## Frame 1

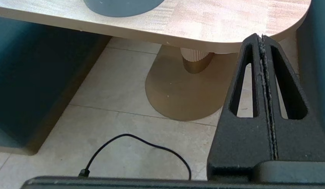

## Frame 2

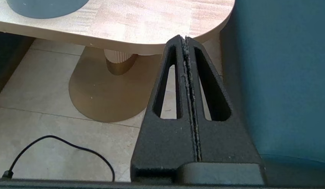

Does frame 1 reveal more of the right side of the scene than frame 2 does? no
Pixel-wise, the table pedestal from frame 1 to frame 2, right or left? left
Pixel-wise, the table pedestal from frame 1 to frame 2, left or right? left
